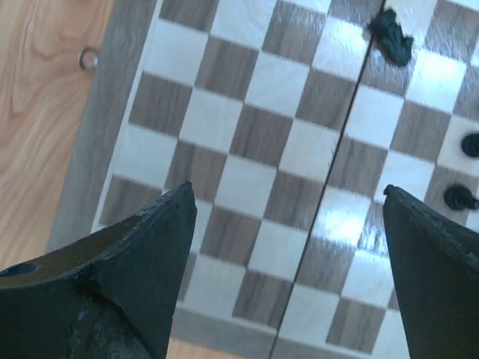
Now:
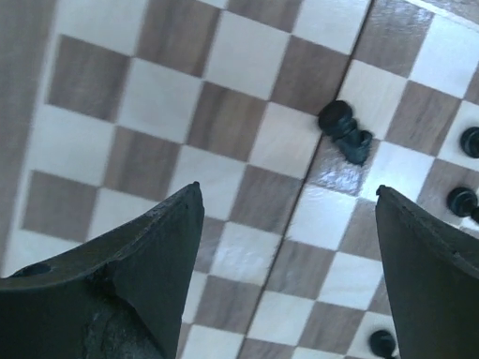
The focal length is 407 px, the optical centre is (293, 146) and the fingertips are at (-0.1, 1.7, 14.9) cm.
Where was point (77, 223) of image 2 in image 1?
[172, 118]
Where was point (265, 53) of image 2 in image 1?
out of view
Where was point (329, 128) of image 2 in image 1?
[377, 27]
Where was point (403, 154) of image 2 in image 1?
[440, 61]
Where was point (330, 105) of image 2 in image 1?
[376, 17]
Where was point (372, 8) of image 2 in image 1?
out of view
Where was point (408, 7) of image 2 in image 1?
out of view
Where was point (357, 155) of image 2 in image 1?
[402, 55]
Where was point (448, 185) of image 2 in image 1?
out of view
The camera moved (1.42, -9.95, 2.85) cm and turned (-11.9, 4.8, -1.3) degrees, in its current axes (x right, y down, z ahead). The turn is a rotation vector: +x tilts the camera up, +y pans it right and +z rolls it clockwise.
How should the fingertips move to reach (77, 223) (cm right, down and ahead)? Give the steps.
In image 1: (172, 118)
Lens distortion: small
With the camera's turn undone = (172, 118) rotated by (11.9, -4.8, 1.3) degrees = (130, 25)
Disparity in y = 25 − 223 = -198 px
Pixels from centre = 25 − 146 = -121 px
Depth = (focal length × move down − pixels from centre × move ahead) / disparity = (407 × (-9.95) − (-121) × 2.85) / (-198) = (-4049.65 − (-344.85)) / (-198) = -3704.8 / (-198) = 18.7 cm
Right of the camera = (x − centre x) × depth / focal length = (77 − 293) × 18.7 / 407 = -9.9 cm
Down from the camera = (y − centre y) × depth / focal length = (223 − 146) × 18.7 / 407 = 3.5 cm
From the fingertips = (right, down, depth) − fingertips = (-9.9, 3.5, 18.7) − (-0.1, 1.7, 14.9) = (-9.8, 1.8, 3.8) cm
If I closed now, would that point be between the fingertips? no
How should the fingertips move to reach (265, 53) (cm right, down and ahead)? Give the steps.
In image 1: out of view, so can't triangulate
Depth ≈ 17.5 cm
Right of the camera = (x − centre x) × depth / focal length = (265 − 293) × 17.5 / 407 = -1.2 cm
Down from the camera = (y − centre y) × depth / focal length = (53 − 146) × 17.5 / 407 = -4.0 cm
From the fingertips = (right, down, depth) − fingertips = (-1.2, -4.0, 17.5) − (-0.1, 1.7, 14.9) = (-1.1, -5.7, 2.6) cm
If I closed now, would that point be between the fingertips? no
